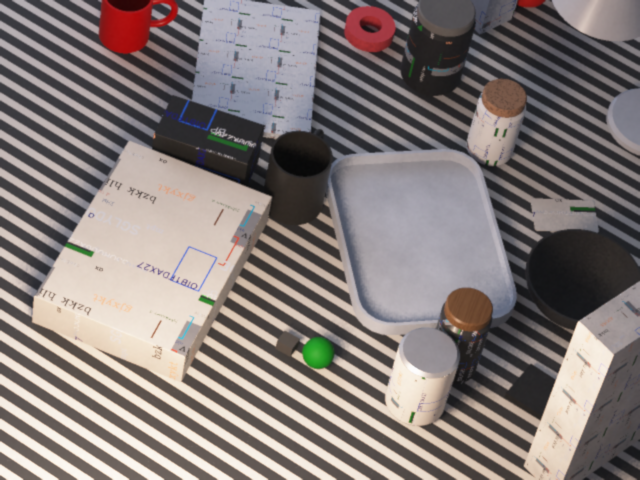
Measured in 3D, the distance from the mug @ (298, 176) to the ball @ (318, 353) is 0.8ft.
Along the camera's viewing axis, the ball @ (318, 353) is 9.5ft out.
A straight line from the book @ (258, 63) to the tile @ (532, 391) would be 2.0ft long.
